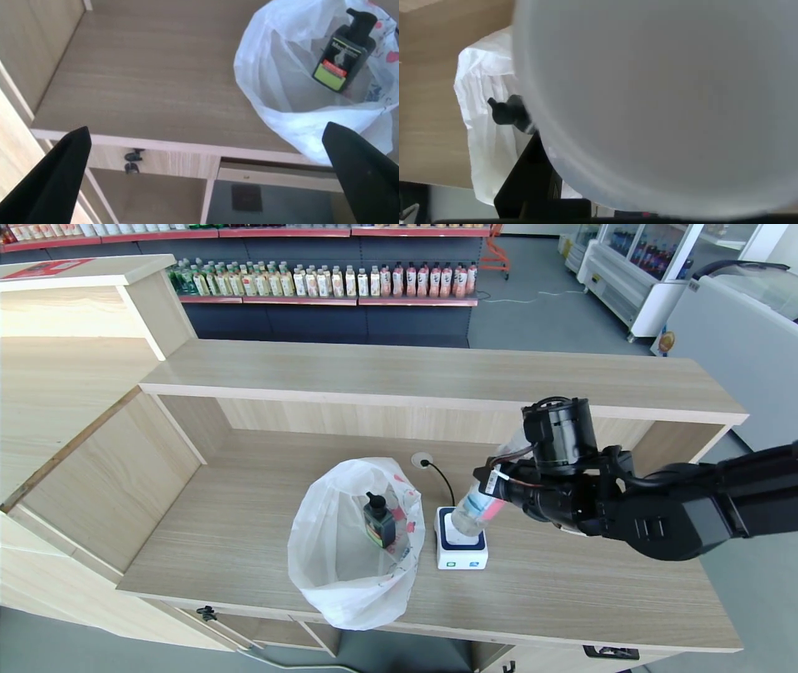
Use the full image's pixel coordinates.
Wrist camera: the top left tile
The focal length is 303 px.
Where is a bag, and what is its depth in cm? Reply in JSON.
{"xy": [288, 115], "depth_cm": 40.1}
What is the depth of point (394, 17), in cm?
64.2
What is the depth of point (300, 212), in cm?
113.1
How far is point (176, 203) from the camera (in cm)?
102.4
